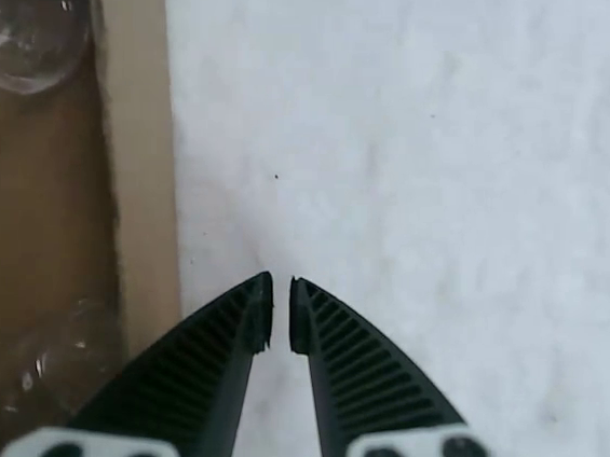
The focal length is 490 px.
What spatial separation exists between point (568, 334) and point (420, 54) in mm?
94

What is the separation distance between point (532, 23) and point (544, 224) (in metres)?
0.057

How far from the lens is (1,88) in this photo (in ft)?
0.442

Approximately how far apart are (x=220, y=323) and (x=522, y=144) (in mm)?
98

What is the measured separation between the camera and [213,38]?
0.137 meters

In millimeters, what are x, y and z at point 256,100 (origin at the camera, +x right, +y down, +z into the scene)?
(-14, -36, 139)

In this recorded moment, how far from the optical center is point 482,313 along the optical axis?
0.146m

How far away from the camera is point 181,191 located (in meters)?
0.142

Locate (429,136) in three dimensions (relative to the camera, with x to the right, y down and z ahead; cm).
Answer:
(3.6, -2.6, 14.0)

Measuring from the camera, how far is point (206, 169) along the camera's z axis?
0.465ft

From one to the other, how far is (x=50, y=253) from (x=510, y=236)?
0.442ft

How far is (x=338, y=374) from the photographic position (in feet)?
0.321

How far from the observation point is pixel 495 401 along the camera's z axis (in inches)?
5.85

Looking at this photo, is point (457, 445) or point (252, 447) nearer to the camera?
point (457, 445)

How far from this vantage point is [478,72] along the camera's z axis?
0.454 ft

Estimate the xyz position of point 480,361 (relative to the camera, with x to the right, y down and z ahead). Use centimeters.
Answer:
(5.3, 4.1, 14.7)

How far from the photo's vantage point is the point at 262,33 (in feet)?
0.451

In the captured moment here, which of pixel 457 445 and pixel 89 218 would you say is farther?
pixel 89 218

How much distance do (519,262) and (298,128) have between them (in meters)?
0.076

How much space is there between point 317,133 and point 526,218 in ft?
0.216

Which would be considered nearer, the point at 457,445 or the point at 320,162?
the point at 457,445
